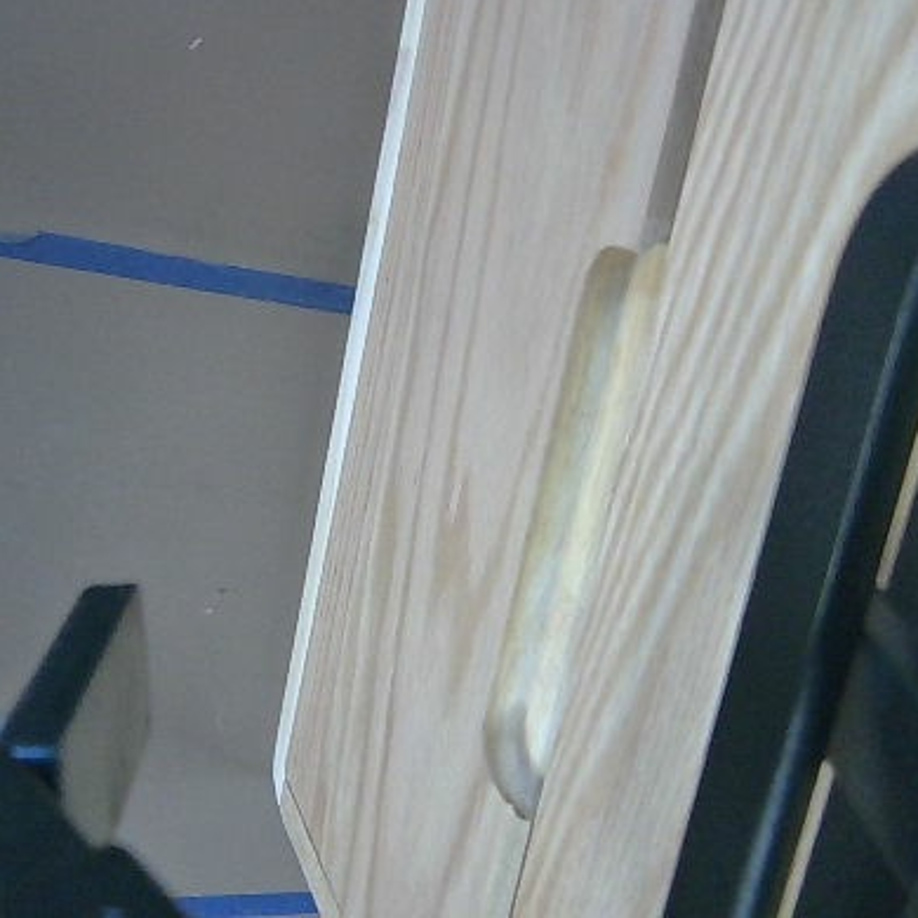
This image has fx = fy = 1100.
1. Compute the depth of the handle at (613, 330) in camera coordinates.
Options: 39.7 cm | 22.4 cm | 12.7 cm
22.4 cm
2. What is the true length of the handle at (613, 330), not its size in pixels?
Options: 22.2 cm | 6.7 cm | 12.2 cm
12.2 cm
